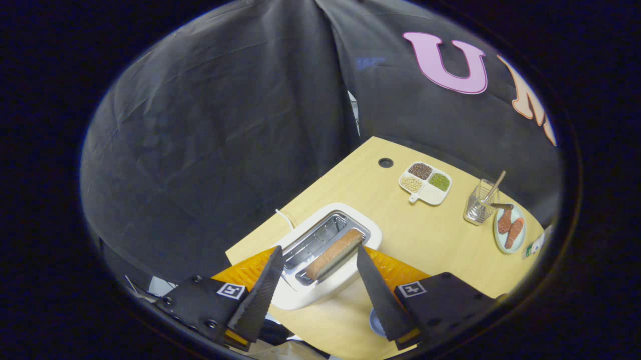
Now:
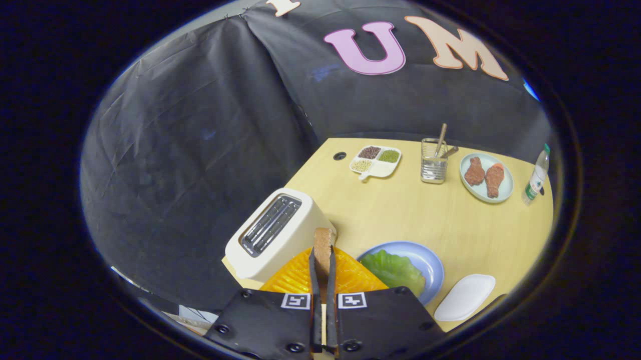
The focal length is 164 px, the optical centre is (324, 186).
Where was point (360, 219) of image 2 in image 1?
[401, 246]
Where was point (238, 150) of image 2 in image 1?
[270, 127]
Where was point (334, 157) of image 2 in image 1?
[379, 162]
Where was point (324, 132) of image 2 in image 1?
[368, 129]
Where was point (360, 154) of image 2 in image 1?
[411, 169]
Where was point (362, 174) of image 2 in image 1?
[412, 196]
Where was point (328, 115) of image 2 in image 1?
[381, 112]
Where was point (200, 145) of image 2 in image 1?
[225, 112]
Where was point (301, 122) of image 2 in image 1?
[347, 111]
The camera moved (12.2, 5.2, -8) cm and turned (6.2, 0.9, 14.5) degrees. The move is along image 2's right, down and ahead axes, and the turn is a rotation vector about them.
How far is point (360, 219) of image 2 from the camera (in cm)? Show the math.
Match in image 1: (401, 246)
Lens distortion: too large to triangulate
Depth by eye: about 39.6 cm
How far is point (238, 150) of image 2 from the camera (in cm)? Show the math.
Match in image 1: (270, 127)
Lens distortion: too large to triangulate
Depth by eye: about 61.6 cm
